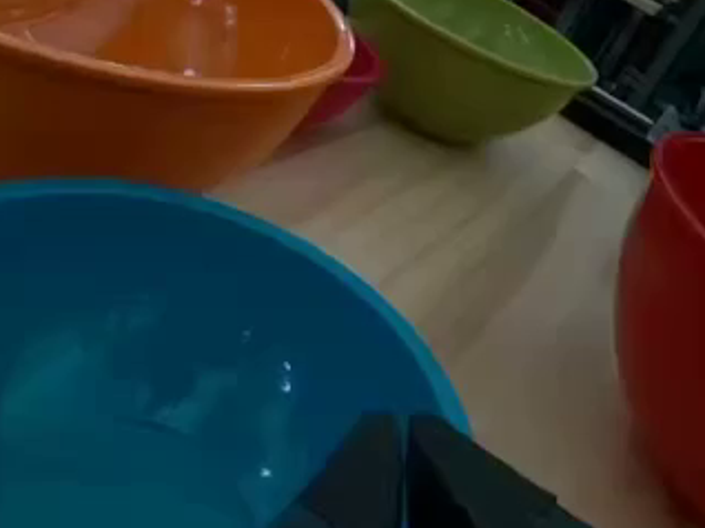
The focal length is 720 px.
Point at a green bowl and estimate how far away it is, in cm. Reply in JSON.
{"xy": [488, 72], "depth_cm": 44.0}
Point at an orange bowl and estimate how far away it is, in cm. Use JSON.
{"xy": [162, 25], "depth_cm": 34.9}
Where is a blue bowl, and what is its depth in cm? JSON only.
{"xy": [74, 362], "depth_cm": 21.0}
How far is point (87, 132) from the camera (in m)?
0.21
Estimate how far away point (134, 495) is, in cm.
20.4
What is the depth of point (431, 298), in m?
0.35
